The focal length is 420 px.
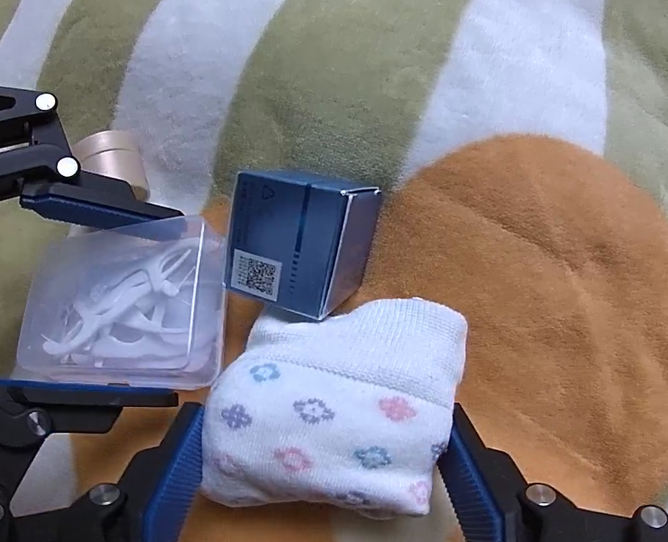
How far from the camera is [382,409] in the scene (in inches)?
3.66

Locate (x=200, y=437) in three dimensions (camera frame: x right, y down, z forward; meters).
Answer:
(-0.035, 0.043, 0.099)

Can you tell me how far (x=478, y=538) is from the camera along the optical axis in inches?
2.66

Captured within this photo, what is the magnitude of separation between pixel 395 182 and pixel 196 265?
0.239 feet

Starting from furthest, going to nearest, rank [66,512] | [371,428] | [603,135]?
[603,135] → [371,428] → [66,512]

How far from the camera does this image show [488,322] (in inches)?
4.90

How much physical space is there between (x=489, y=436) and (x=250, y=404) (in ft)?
0.244

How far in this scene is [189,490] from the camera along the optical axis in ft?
0.281

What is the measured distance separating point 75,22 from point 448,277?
29.3 centimetres

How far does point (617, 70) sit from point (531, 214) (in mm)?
85

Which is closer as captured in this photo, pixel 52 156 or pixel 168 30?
pixel 52 156

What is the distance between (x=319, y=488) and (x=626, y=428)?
10.1cm

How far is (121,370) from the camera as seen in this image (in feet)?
0.403

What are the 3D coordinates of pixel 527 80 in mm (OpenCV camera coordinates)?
(75, -74, 137)

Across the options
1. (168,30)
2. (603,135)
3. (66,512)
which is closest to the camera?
(66,512)

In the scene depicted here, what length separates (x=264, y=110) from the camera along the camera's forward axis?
0.159 metres

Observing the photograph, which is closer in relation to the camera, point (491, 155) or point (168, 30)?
point (491, 155)

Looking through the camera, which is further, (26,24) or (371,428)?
(26,24)

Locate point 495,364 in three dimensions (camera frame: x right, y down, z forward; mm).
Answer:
(50, 29, 121)

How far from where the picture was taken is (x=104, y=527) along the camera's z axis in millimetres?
58

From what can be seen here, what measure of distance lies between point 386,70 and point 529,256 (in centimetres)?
8.7

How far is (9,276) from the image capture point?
7.40 inches

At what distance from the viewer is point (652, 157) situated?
11.7 cm
